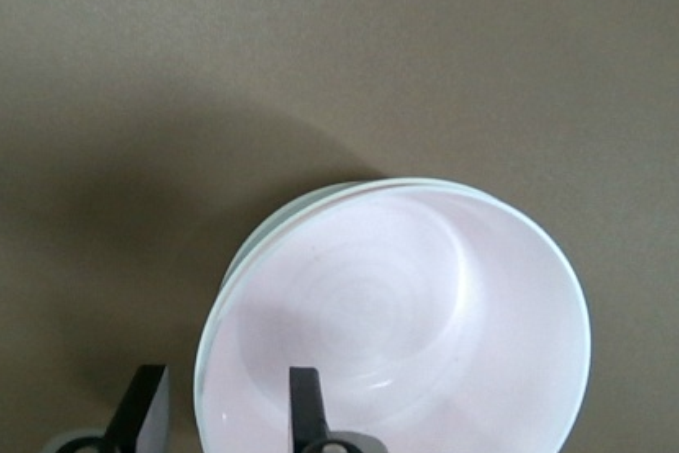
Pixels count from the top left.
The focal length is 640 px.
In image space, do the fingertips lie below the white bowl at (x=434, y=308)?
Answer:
Yes.
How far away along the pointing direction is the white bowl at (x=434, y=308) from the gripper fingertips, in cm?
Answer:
Approximately 6.4cm.
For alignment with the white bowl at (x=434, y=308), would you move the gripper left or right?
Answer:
Right.
